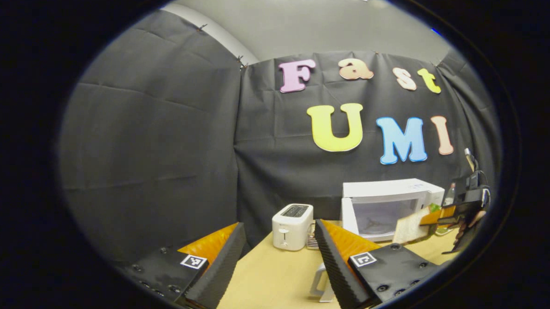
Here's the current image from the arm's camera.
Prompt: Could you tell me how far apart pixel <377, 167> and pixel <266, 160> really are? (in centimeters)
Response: roughly 69.6 cm

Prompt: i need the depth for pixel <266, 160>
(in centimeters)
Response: roughly 94.3 cm

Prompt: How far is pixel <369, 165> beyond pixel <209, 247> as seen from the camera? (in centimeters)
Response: roughly 66.1 cm

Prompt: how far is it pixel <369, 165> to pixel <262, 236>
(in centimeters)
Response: roughly 92.8 cm

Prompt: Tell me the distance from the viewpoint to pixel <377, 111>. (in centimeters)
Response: roughly 74.8 cm

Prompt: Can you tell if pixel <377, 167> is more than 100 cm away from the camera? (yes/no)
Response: no

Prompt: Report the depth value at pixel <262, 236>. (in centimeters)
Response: roughly 95.0 cm

